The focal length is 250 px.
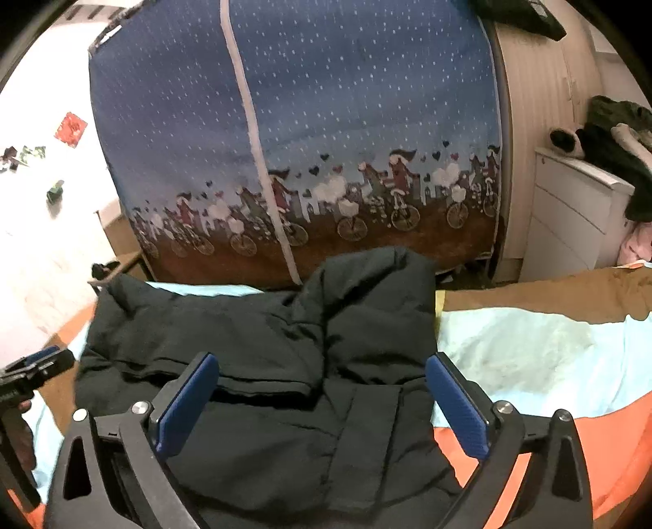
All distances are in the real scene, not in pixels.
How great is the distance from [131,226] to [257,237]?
0.730 metres

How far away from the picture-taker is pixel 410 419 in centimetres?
18.0

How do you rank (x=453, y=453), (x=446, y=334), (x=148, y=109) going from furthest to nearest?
(x=148, y=109) > (x=446, y=334) > (x=453, y=453)

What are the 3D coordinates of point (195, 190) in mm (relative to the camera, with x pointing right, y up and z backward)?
(-429, 317, -734)

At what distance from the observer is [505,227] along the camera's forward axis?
763 millimetres

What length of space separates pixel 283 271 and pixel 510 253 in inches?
36.22

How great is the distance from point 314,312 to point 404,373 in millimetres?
105

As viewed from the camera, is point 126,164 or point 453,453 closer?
point 453,453

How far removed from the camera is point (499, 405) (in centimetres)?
6.3

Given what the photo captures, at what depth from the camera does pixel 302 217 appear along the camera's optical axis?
0.753 meters

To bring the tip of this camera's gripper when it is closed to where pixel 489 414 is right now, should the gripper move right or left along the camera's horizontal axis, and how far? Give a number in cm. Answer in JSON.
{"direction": "right", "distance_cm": 5.5}

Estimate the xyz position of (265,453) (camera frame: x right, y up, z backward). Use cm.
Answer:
(-4.1, -12.5, -14.9)

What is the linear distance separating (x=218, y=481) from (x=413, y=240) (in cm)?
79.7

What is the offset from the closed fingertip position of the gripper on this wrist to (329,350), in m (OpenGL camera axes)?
(0.006, -0.029, -0.109)

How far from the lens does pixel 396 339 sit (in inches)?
8.41

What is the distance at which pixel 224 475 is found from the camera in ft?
0.449

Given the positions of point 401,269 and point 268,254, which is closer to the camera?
point 401,269

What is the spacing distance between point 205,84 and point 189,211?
45.9 centimetres

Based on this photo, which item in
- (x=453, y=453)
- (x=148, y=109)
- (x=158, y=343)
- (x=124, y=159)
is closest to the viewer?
(x=453, y=453)

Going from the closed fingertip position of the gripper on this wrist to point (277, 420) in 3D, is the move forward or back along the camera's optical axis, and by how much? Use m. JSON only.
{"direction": "forward", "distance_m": 0.044}

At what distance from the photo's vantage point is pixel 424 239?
0.768m

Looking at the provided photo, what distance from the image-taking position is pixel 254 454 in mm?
148

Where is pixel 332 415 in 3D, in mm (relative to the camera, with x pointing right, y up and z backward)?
(9, -107, -182)

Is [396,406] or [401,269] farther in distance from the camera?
[401,269]

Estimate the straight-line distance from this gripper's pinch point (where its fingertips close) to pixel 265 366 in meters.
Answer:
0.094

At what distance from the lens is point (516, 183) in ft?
2.142

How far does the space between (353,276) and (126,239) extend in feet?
4.779
